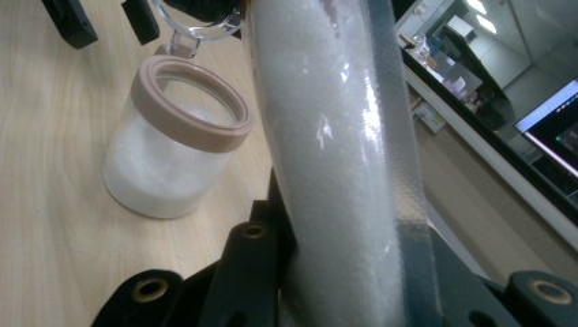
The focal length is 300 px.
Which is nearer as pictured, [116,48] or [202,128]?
[202,128]

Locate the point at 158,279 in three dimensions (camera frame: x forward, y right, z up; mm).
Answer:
(63, -28, -25)

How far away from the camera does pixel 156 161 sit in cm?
18.6

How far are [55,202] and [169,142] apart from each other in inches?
3.45

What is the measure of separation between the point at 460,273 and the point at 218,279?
0.163 feet

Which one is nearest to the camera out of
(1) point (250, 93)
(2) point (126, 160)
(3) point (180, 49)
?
(2) point (126, 160)

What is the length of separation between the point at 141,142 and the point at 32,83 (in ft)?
0.48

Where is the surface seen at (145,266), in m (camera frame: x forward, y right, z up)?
(0.190, -0.092, -0.066)

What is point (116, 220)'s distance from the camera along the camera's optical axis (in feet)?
0.66

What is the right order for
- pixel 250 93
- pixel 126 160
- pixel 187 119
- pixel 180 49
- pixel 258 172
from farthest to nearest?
pixel 250 93 → pixel 258 172 → pixel 180 49 → pixel 126 160 → pixel 187 119

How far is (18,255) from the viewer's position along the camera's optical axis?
15.7 centimetres

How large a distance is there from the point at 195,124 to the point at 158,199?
0.07 meters

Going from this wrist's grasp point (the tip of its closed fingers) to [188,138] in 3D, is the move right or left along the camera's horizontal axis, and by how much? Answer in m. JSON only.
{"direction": "left", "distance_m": 0.066}

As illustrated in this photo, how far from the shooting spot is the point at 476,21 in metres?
3.09

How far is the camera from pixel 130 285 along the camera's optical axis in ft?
0.20

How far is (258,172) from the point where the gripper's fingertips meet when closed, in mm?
221

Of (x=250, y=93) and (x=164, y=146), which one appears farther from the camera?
(x=250, y=93)

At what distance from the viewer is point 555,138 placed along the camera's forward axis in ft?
6.82

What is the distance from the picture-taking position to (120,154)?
194mm

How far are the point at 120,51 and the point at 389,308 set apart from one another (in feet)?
1.31

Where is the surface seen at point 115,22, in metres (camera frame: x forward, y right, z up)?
(0.386, -0.228, 0.185)

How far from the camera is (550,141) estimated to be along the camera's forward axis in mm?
2091

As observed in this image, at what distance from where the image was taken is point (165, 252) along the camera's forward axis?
0.669 feet

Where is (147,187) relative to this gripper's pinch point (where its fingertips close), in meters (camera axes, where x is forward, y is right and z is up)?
(0.085, -0.103, -0.009)

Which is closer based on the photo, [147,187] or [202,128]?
[202,128]

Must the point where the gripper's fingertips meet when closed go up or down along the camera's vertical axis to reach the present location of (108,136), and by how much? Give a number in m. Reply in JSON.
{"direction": "up", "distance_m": 0.029}

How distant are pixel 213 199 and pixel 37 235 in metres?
0.12
